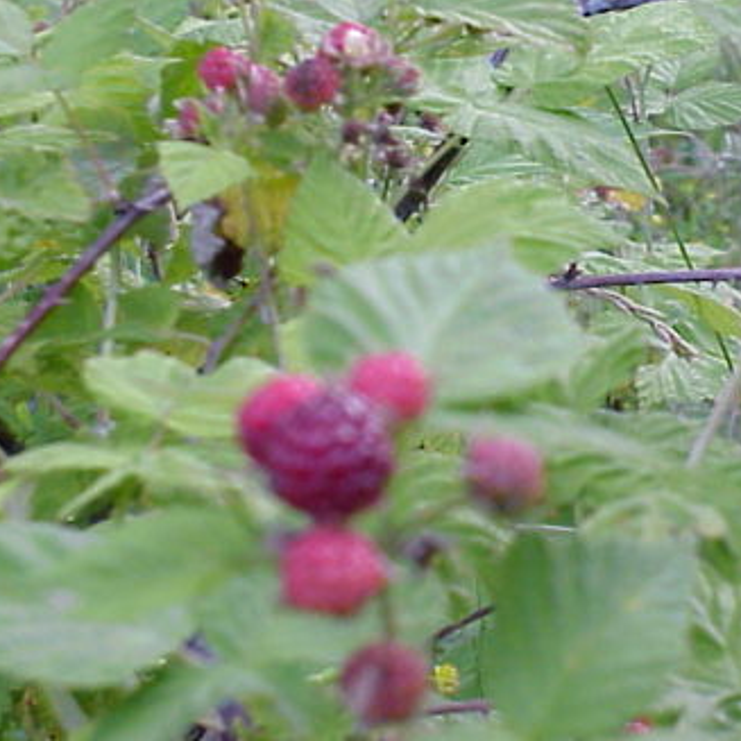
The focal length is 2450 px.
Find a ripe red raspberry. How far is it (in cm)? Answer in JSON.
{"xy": [329, 454], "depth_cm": 23.1}
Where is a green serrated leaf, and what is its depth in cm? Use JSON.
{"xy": [445, 322], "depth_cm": 24.8}
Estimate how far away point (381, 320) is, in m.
0.248
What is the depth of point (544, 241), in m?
0.328
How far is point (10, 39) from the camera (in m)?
0.363
